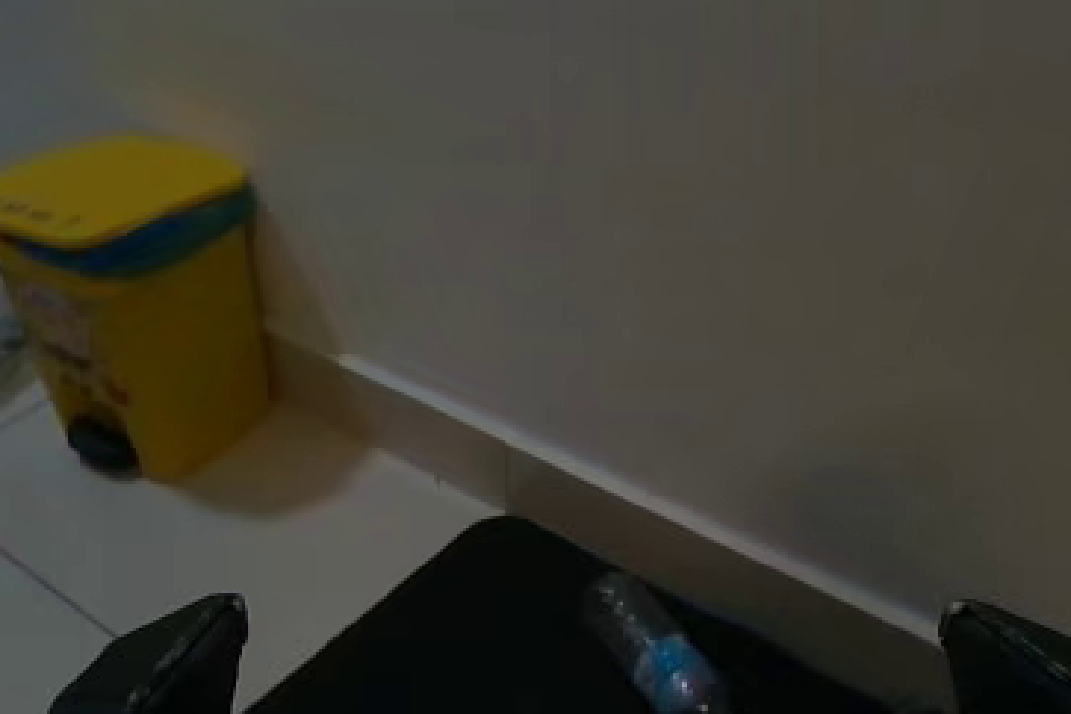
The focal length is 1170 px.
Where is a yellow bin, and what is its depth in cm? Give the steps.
Pixel: (125, 290)
Endpoints: (32, 352), (254, 248)
Size in pixels = √((254 - 32)² + (352 - 248)²) = 245 px
Real size ≈ 21.2 cm
Depth = focal length × real size / size in pixels = 1170 × 21.2 / 245 = 101.2 cm
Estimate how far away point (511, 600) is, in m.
0.90
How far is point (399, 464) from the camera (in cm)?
104.8
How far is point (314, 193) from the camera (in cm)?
96.0
